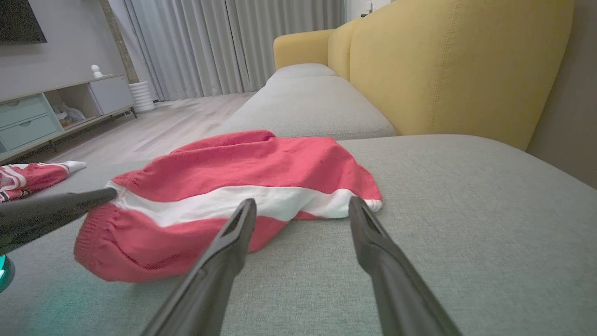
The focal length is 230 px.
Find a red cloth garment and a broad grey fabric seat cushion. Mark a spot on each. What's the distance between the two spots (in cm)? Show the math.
Red cloth garment: pixel (146, 234), depth ≈ 17.6 cm
Broad grey fabric seat cushion: pixel (488, 216), depth ≈ 23.3 cm
Difference across the image ≈ 31.5 cm
Depth difference = 23.3 − 17.6 = 5.7 cm
Distance = √(difference across the image² + depth difference²) = √(31.5² + 5.7²) = 32.0 cm
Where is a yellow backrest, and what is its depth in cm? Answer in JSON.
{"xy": [457, 59], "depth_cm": 49.3}
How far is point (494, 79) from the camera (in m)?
0.498
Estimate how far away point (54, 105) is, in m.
2.060
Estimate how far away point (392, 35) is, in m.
0.740
